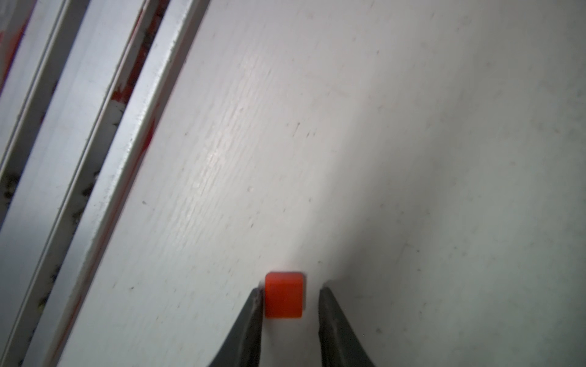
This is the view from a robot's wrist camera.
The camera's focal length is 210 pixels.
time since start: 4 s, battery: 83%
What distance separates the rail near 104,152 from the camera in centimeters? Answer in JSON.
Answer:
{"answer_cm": 9.4}
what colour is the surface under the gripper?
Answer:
white or pale grey
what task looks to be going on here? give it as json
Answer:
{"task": "picking up or placing a small block", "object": "small orange-red block", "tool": "two-fingered gripper"}
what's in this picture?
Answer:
a dark two-fingered gripper is positioned around a small orange-red block on a pale surface, with metal rails off to the left.
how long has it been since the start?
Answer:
4 s
